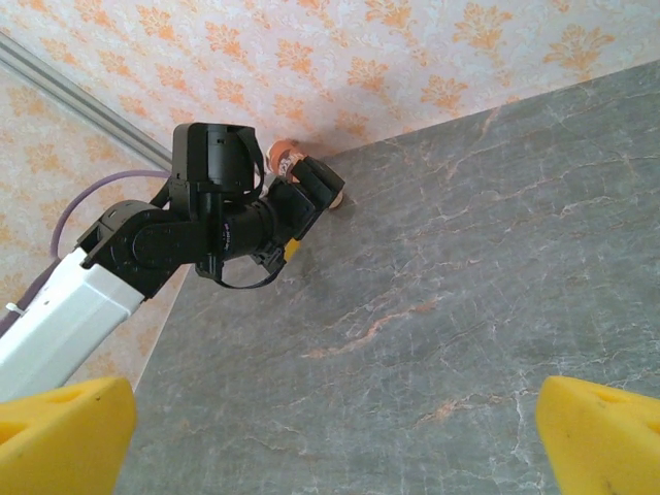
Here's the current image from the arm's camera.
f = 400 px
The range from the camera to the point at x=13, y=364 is 28.2 centimeters.
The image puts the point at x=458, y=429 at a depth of 32.6 centimeters.
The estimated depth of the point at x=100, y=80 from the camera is 66.2 centimeters.
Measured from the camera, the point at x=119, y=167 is 75.9 centimeters away.
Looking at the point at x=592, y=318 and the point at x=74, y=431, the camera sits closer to the point at x=74, y=431.
